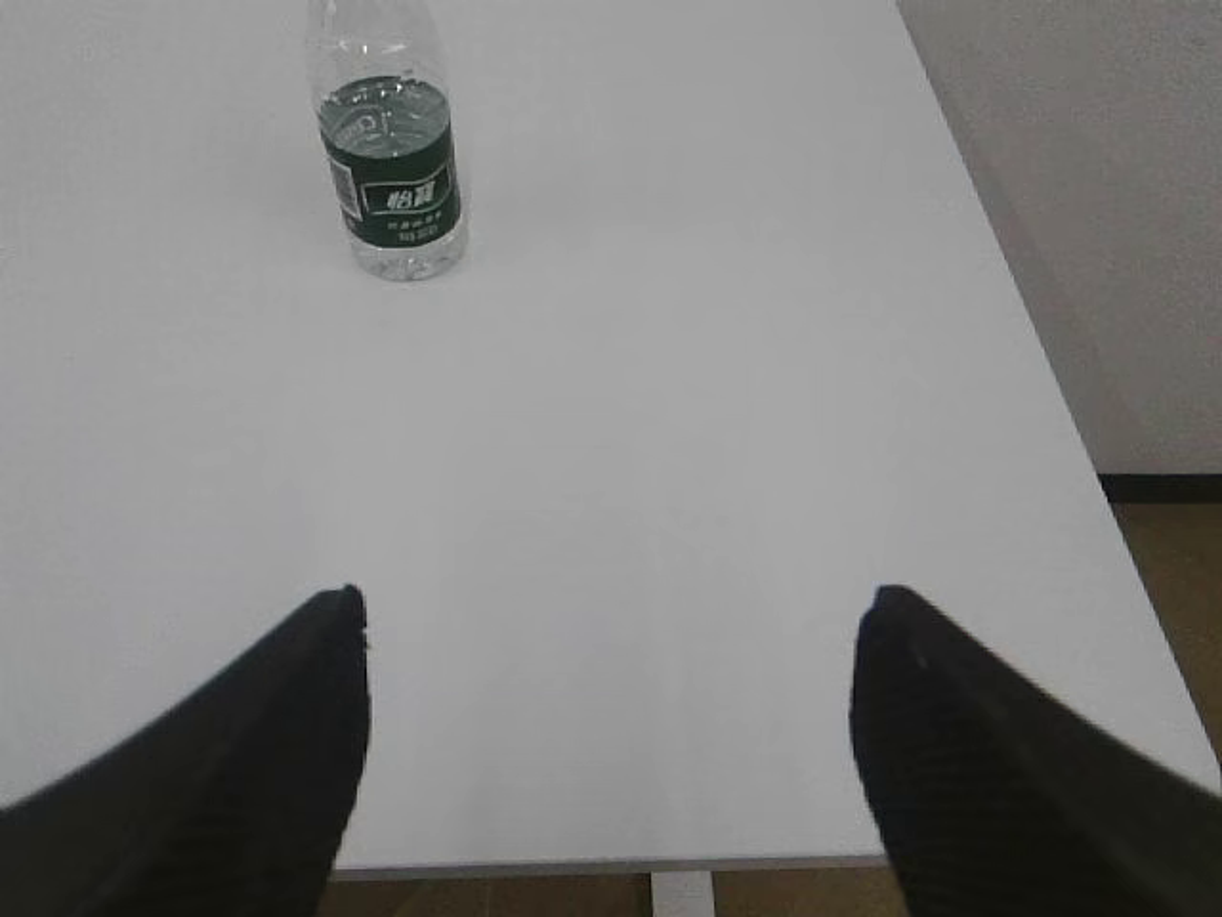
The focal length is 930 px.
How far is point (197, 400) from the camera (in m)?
0.423
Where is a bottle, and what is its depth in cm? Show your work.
Pixel: (371, 48)
Edges: (324, 145), (449, 127)
Span in pixels = √((449 - 324)² + (145 - 127)²) = 126 px
Actual span ≈ 5.5 cm
Distance from the camera = focal length · actual span / span in pixels = 930 · 5.5 / 126 = 40.6 cm
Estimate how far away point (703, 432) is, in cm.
43.2
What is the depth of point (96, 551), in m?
0.376
